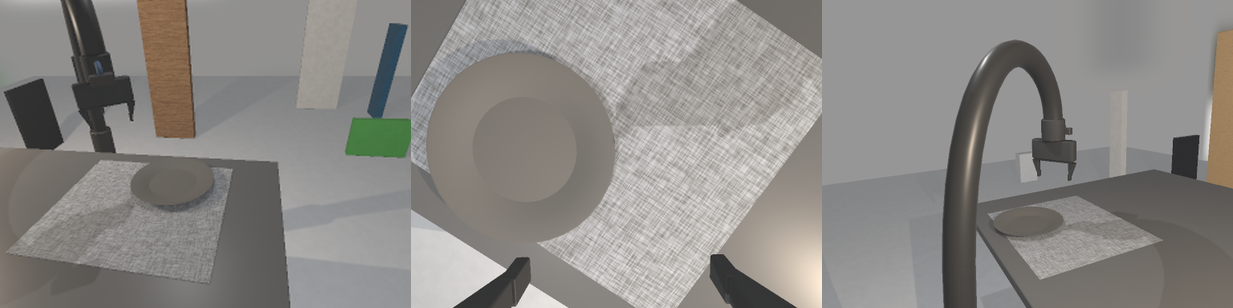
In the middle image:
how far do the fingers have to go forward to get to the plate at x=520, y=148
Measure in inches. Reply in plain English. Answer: Only counting the approach direction, the plate at x=520, y=148 is forward of the fingertip plane by 8.3 inches.
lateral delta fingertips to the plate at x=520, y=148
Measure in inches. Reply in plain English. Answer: The lateral shift required before the jaws line up with the plate at x=520, y=148 is 5.5 inches left.
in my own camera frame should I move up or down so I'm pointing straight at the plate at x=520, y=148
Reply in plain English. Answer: In the gripper's camera frame, the direction toward the plate at x=520, y=148 is up.
